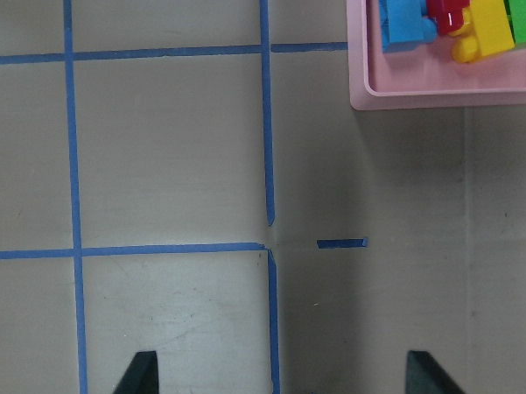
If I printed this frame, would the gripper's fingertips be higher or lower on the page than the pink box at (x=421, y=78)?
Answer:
The gripper's fingertips are lower in the frame.
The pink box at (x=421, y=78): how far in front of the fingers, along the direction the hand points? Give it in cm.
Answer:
Roughly 35.1 centimetres ahead of the tips.
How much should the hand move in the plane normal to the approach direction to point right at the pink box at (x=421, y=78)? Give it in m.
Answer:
Move 0.186 metres right and 0.180 metres up.
